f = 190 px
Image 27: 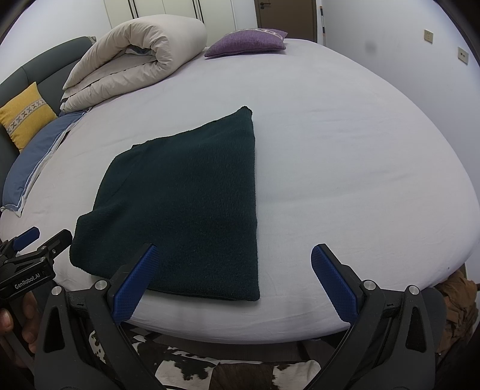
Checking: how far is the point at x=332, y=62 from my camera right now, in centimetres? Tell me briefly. It's 56.6 centimetres away.
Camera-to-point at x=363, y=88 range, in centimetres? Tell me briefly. Estimated at 39.6 centimetres.
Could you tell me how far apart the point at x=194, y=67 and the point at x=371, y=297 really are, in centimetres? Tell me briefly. Roughly 94.2 centimetres.
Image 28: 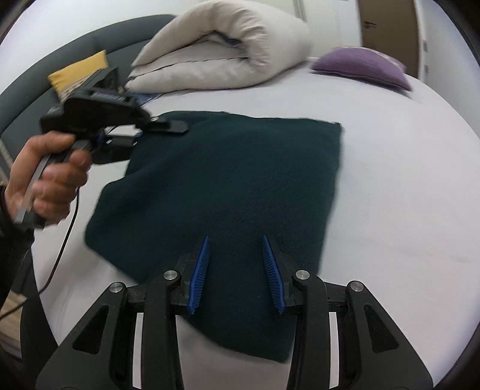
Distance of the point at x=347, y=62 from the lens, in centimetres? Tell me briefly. About 46.8 centimetres from the camera.
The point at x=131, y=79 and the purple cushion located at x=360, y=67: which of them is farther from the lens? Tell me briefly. The point at x=131, y=79 is the farther one.
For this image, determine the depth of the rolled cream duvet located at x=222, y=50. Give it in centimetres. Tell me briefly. It's 52.3 centimetres away.
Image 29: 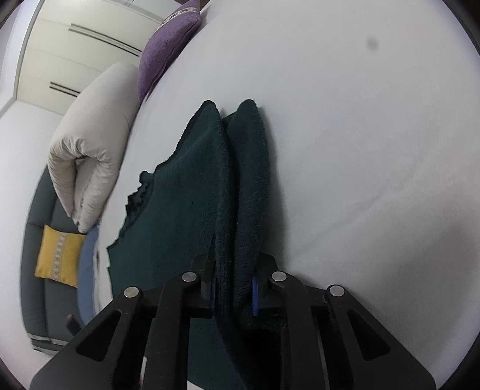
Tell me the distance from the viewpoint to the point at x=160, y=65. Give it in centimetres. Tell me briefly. It's about 52.5 centimetres away.
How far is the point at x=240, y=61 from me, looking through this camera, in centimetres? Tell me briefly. That's 18.8 centimetres.
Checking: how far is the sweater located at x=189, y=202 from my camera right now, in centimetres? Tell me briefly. I'd say 16.5 centimetres.
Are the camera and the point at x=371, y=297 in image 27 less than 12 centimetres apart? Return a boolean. True
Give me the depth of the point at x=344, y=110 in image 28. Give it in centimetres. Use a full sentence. The camera is 30.8 centimetres from the point at x=344, y=110 in image 28.
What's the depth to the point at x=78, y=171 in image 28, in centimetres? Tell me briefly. Looks like 15.4 centimetres.
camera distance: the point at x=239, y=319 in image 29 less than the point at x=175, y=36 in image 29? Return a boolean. True
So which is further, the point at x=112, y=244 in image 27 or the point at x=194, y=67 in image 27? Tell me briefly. The point at x=194, y=67 in image 27 is more distant.
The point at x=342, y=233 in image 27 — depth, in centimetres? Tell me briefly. Roughly 19.1 centimetres.
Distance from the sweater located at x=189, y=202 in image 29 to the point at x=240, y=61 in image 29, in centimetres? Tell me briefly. They're about 17.7 centimetres apart.
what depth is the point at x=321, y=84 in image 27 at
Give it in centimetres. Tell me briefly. 43.0 centimetres, roughly.
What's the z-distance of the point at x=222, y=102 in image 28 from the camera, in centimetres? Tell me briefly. It's about 43.1 centimetres away.
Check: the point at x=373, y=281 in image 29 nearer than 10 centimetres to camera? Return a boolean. True
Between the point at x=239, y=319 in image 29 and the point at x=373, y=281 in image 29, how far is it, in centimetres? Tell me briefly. About 6.9 centimetres.
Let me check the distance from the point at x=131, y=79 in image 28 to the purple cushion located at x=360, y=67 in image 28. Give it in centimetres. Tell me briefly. Best guess: 110.6 centimetres.
